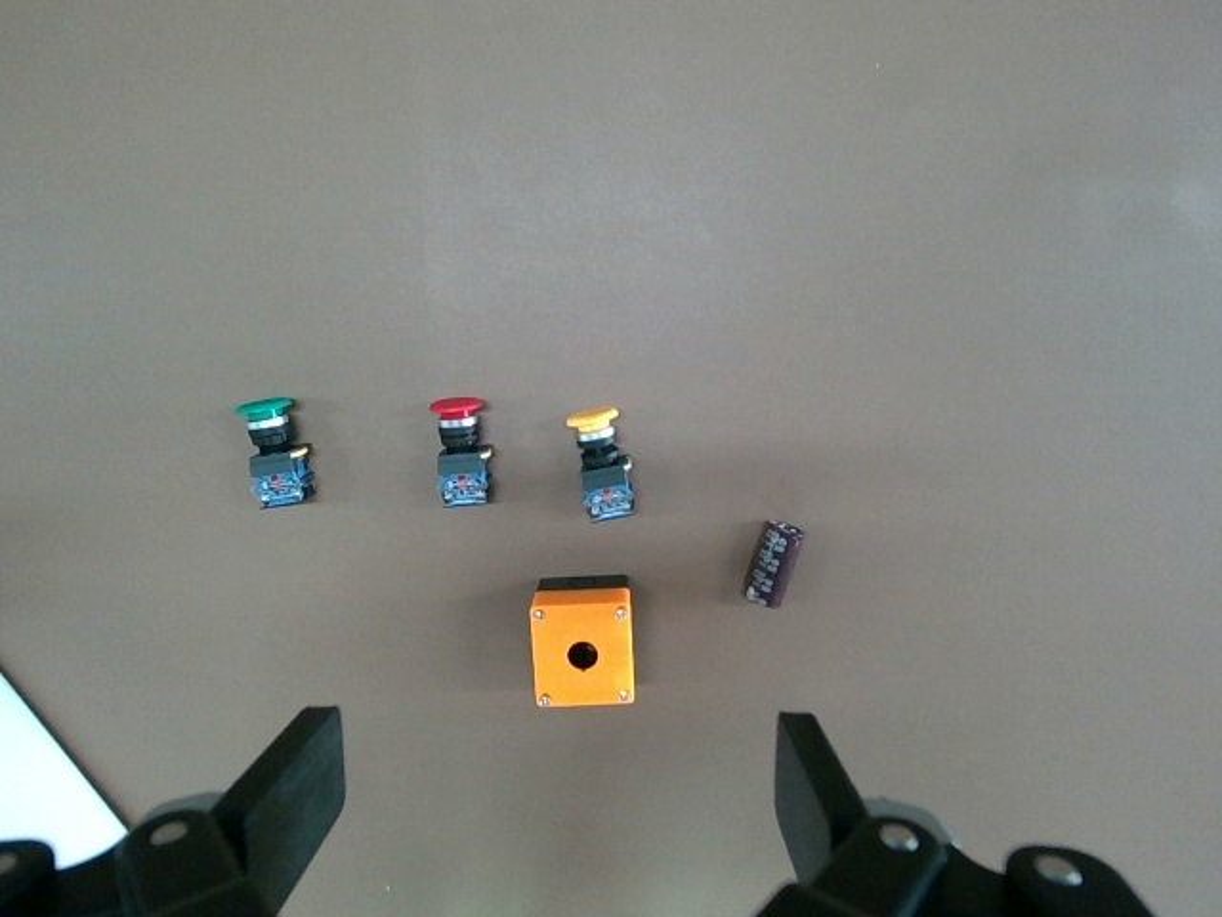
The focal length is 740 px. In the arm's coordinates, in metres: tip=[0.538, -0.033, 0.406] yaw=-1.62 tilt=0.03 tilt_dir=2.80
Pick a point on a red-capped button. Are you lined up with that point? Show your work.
Red-capped button: at (451, 409)
Going straight down, the gripper lands at: (600, 466)
Offset right in the image: about -0.107 m
Offset up in the image: about 0.044 m
Image right, in the arm's axes = (cos(yaw), sin(yaw)) = (cos(-1.62), sin(-1.62)) = (-0.049, -0.999)
Image up, in the arm's axes = (-sin(yaw), cos(yaw)) = (0.999, -0.049)
Move = offset right * image right + offset up * image up = -0.107 * (-0.049, -0.999) + 0.044 * (0.999, -0.049) = (0.049, 0.105) m
New position = tip + move = (0.538, -0.033) + (0.049, 0.105) = (0.587, 0.072) m
Length of the move = sqrt(0.049^2 + 0.105^2) = 0.116 m
Lined up (within 0.02 m)? 0.116 >= 0.02, so no
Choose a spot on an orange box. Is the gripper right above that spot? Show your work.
Orange box: at (579, 612)
Going straight down, the gripper lands at: (600, 466)
Offset right in the image: about -0.016 m
Offset up in the image: about -0.099 m
Image right, in the arm's axes = (cos(yaw), sin(yaw)) = (cos(-1.62), sin(-1.62)) = (-0.049, -0.999)
Image up, in the arm's axes = (-sin(yaw), cos(yaw)) = (0.999, -0.049)
Move = offset right * image right + offset up * image up = -0.016 * (-0.049, -0.999) + (-0.099) * (0.999, -0.049) = (-0.098, 0.021) m
New position = tip + move = (0.538, -0.033) + (-0.098, 0.021) = (0.440, -0.012) m
Length of the move = sqrt((-0.098)^2 + 0.021^2) = 0.100 m
Lined up (within 0.02 m)? 0.100 >= 0.02, so no
